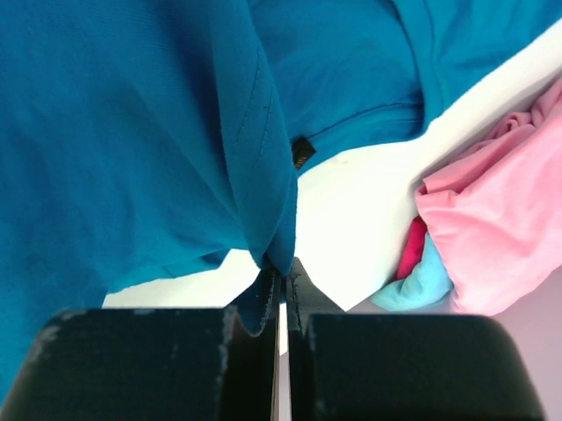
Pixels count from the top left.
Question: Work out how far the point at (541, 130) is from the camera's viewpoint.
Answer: Its depth is about 0.267 m.

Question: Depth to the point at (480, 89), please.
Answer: Looks like 0.236 m.

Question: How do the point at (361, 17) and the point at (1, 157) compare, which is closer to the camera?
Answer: The nearer one is the point at (1, 157).

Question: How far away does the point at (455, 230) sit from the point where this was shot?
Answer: Around 0.276 m.

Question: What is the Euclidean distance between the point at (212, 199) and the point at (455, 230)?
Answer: Estimated: 0.209 m.

